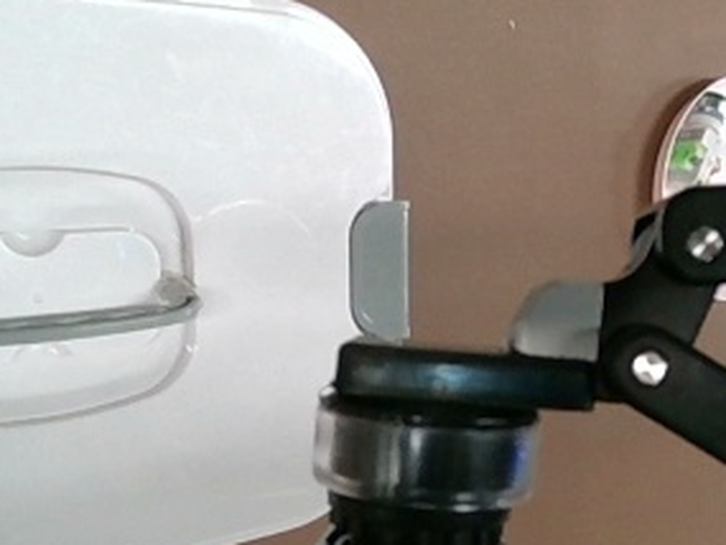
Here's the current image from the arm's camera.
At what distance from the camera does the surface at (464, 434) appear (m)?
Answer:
0.13 m
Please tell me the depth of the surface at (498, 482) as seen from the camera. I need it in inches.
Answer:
5 in
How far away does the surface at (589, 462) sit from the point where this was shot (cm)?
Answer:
76 cm
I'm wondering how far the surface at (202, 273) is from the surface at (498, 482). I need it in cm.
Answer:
31 cm
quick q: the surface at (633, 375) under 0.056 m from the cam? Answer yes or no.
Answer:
No
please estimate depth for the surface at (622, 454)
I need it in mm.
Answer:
775 mm
